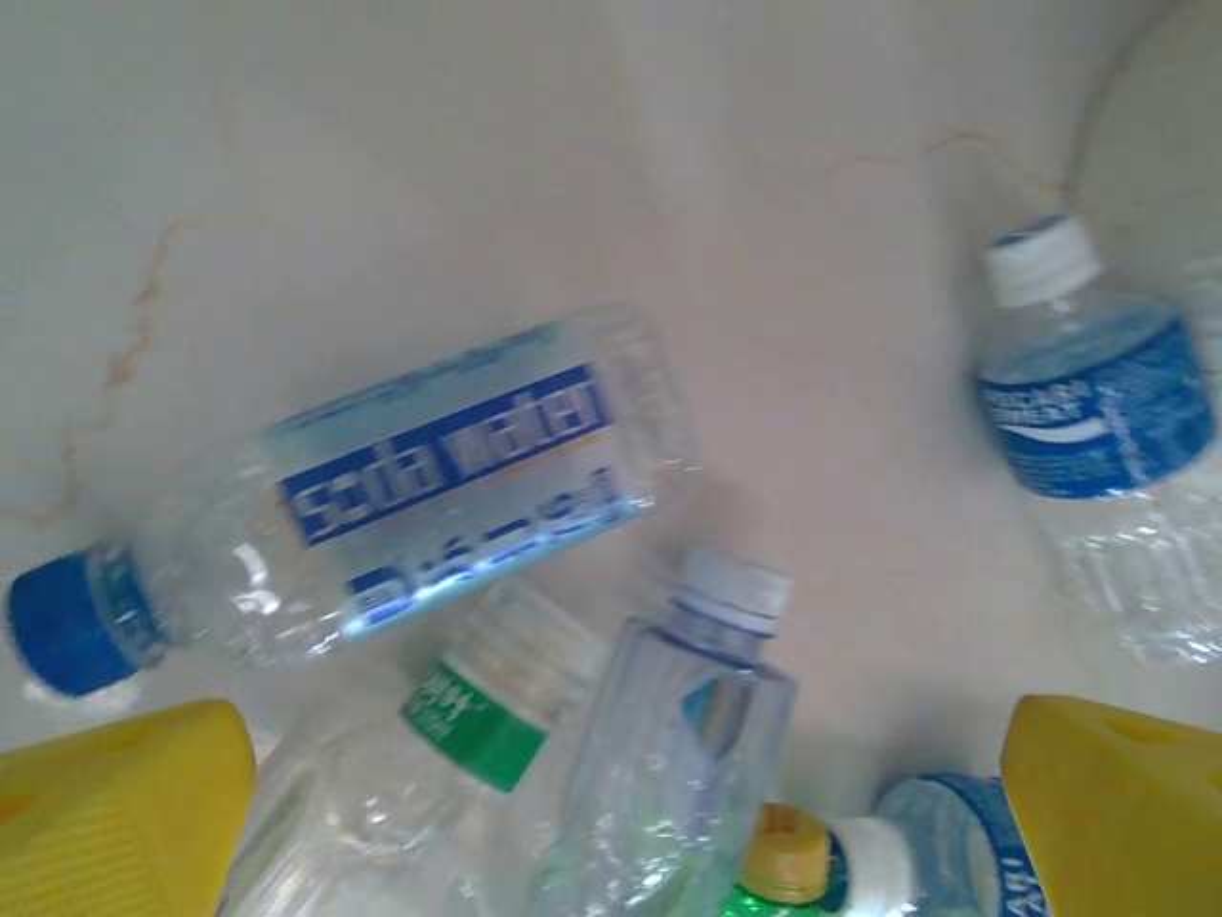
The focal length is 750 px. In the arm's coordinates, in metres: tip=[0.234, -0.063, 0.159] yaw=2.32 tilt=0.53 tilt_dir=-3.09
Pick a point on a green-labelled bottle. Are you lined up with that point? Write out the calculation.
Green-labelled bottle: pixel (468, 726)
Where the gripper would land: (490, 588)
Gap right in the picture ≈ -0.004 m
Gap up in the picture ≈ -0.039 m
Picture right, in the arm's axes = (cos(yaw), sin(yaw)) = (cos(2.32), sin(2.32)) = (-0.681, 0.732)
Picture up, in the arm's axes = (-sin(yaw), cos(yaw)) = (-0.732, -0.681)
Move = gap right × picture right + gap up × picture up = -0.004 × (-0.681, 0.732) + (-0.039) × (-0.732, -0.681) = (0.031, 0.024) m
Target = tip + move = (0.234, -0.063) + (0.031, 0.024) = (0.265, -0.039) m
Distance to move = √(0.031² + 0.024²) = 0.039 m
Lined up (within 0.02 m)? 0.039 ≥ 0.02, so no
